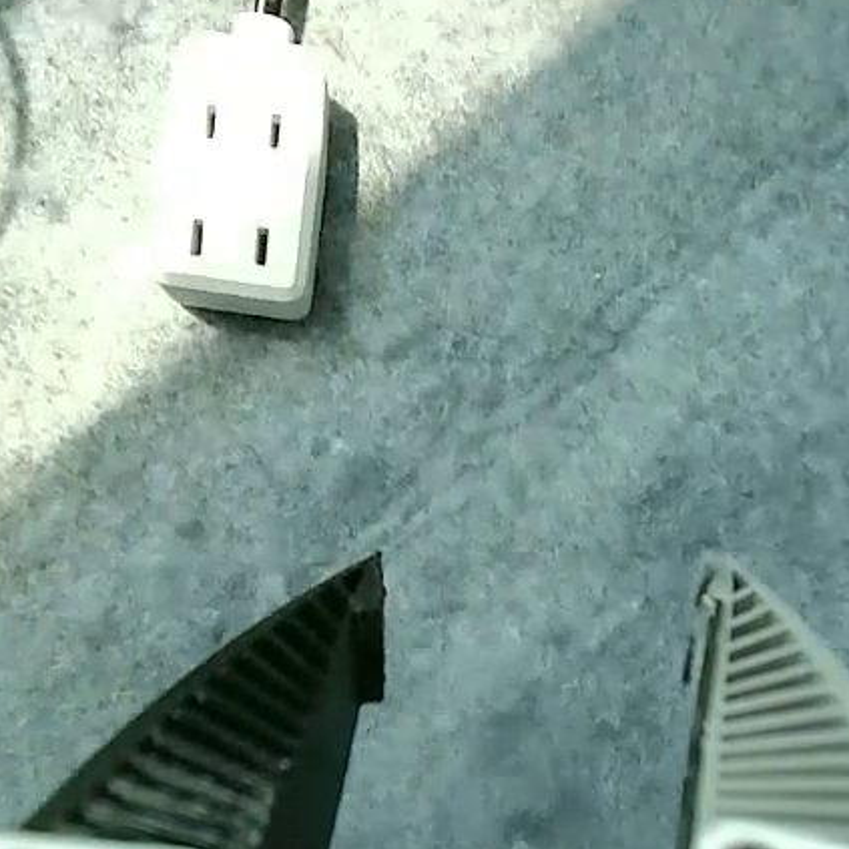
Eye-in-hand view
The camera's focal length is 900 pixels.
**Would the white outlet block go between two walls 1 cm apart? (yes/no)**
No.

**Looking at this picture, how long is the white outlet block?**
About 5.9 cm.

